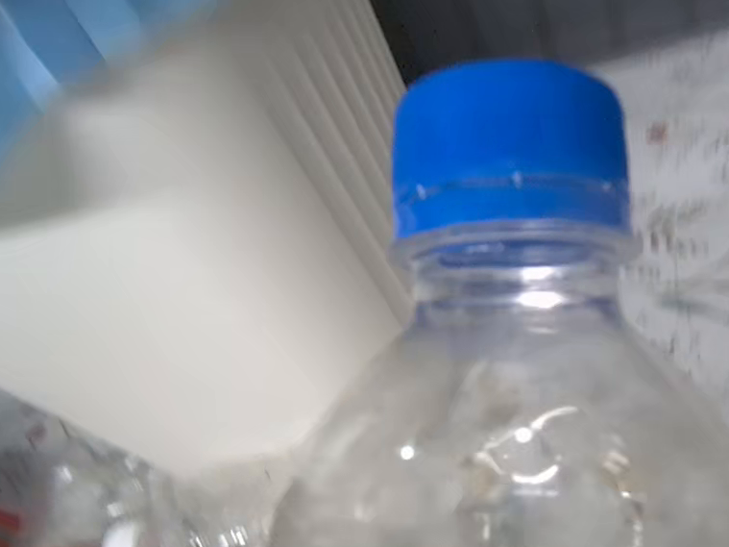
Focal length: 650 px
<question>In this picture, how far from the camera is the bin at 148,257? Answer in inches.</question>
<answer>9.8</answer>
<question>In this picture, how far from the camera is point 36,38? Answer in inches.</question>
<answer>7.5</answer>
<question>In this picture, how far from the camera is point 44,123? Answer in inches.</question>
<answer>8.4</answer>
